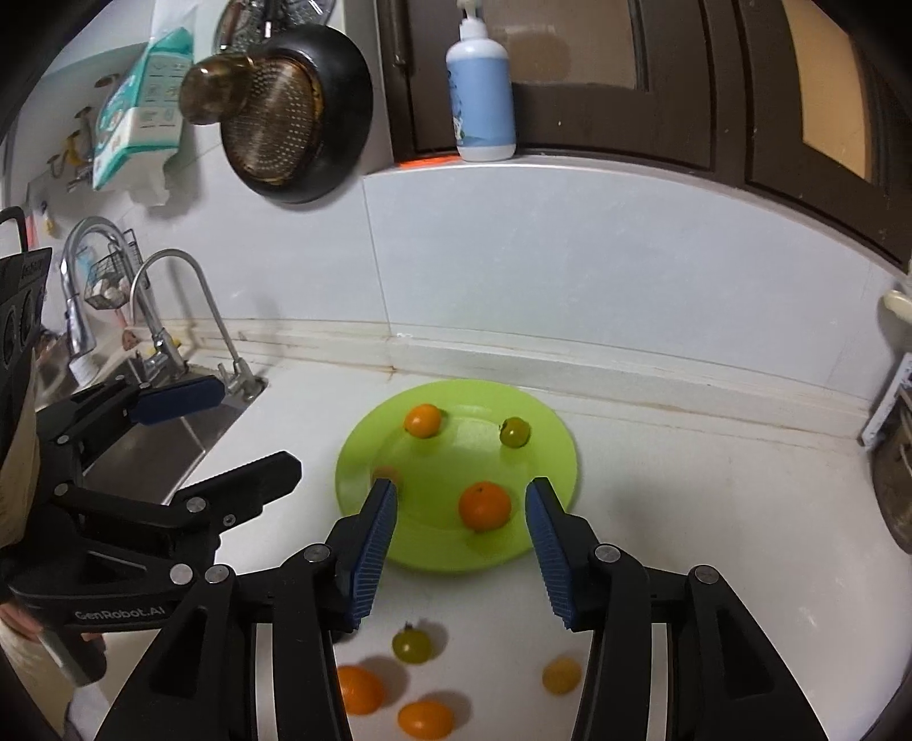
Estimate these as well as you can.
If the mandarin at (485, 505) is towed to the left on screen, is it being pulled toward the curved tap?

yes

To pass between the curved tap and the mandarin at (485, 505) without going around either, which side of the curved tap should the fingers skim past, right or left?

right

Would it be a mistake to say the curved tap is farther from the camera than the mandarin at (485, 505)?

no

